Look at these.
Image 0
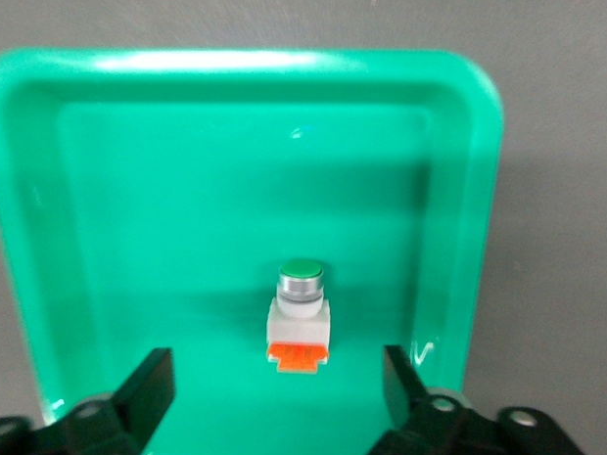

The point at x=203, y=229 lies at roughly 234 mm from the camera.
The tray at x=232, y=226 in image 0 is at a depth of 233 mm.
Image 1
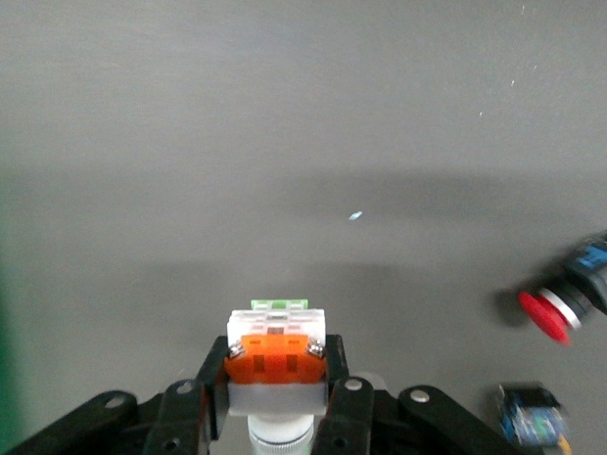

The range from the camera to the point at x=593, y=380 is 293 mm.
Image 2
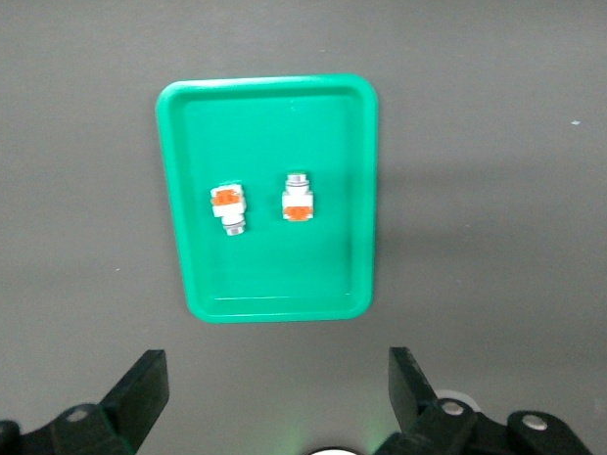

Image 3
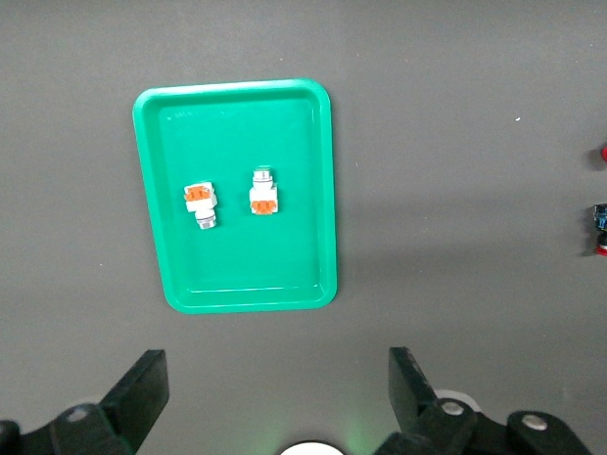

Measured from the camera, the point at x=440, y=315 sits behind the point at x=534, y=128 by 86 mm.
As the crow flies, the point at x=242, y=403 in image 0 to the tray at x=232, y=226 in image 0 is 134 mm.
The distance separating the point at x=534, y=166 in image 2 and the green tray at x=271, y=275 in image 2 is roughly 392 mm.
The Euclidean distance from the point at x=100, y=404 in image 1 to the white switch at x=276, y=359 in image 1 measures 58 mm.
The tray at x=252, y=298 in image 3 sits 594 mm from the camera.
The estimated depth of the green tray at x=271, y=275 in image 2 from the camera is 559 mm.
